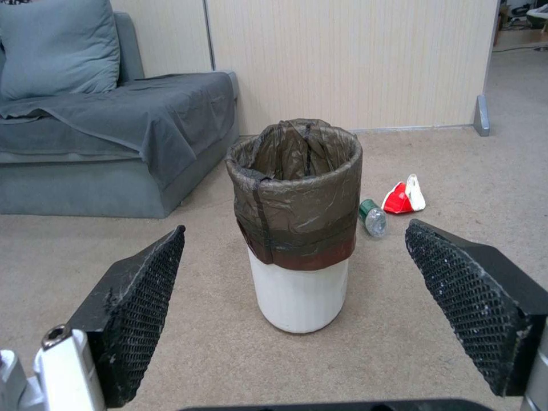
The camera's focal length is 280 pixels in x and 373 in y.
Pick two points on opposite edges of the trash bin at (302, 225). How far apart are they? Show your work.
Actual size ≈ 20.5 cm
Edge pixels: (243, 236), (357, 216)
Size in the image = √((357 - 243)² + (236 - 216)²) = 116 px
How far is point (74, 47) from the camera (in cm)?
133.8
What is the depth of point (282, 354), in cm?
52.4
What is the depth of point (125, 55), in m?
1.501
